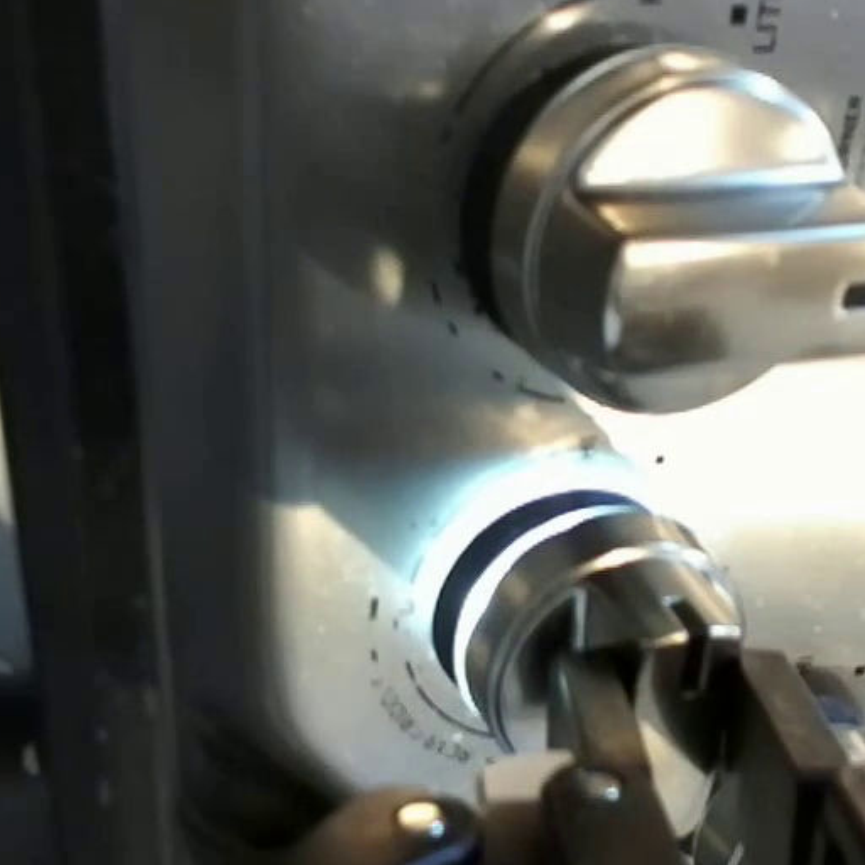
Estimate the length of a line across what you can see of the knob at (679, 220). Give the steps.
Real size ≈ 4.3 cm
Opposite edges: (485, 281), (841, 170)
Apparent size = √((841 − 485)² + (281 − 170)²) = 373 px
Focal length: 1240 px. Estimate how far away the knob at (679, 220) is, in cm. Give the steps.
Distance = focal length × real size / apparent size = 1240 × 4.3 / 373 = 14.3 cm
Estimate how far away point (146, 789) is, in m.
0.155
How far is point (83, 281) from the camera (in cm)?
12.2
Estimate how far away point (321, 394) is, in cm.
16.9
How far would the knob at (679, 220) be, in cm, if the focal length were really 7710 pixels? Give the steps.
Distance = focal length × real size / apparent size = 7710 × 4.3 / 373 = 88.9 cm
